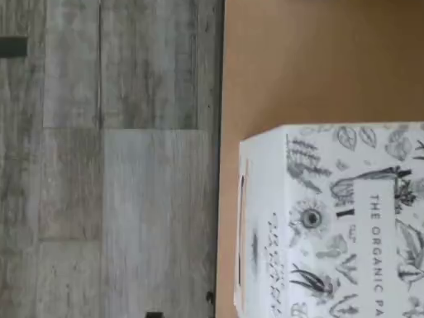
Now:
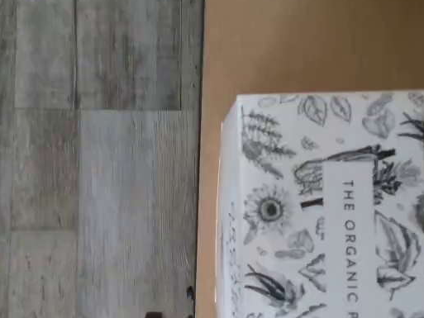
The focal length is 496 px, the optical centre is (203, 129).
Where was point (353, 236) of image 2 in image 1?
[378, 239]
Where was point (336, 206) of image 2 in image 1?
[365, 215]
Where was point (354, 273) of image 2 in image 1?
[379, 269]
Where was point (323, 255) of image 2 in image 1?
[355, 255]
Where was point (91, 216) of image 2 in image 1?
[113, 228]
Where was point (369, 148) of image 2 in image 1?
[391, 168]
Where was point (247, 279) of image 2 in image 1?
[292, 275]
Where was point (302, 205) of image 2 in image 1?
[337, 214]
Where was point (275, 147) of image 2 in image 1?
[315, 168]
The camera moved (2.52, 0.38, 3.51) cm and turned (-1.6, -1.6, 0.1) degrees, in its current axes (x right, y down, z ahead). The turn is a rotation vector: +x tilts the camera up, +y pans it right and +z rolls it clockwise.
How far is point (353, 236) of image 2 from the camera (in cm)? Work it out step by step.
Same point in image 1: (378, 239)
Lens distortion: small
Without the rotation = (378, 239) rotated by (1.6, 1.6, -0.1) degrees = (393, 225)
Parallax in x = 393 - 353 = 40 px
Pixels from centre = 393 - 203 = 190 px
Depth = (focal length * move right - pixels from centre * move ahead) / parallax = (496 * 2.52 - 190 * 3.51) / 40 = (1249.92 - 666.9) / 40 = 583.02 / 40 = 14.6 cm
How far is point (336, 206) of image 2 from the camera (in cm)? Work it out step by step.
Same point in image 1: (365, 215)
Lens distortion: small
Without the rotation = (365, 215) rotated by (1.6, 1.6, -0.1) degrees = (380, 201)
Parallax in x = 380 - 336 = 44 px
Pixels from centre = 380 - 203 = 177 px
Depth = (focal length * move right - pixels from centre * move ahead) / parallax = (496 * 2.52 - 177 * 3.51) / 44 = (1249.92 - 621.27) / 44 = 628.65 / 44 = 14.3 cm
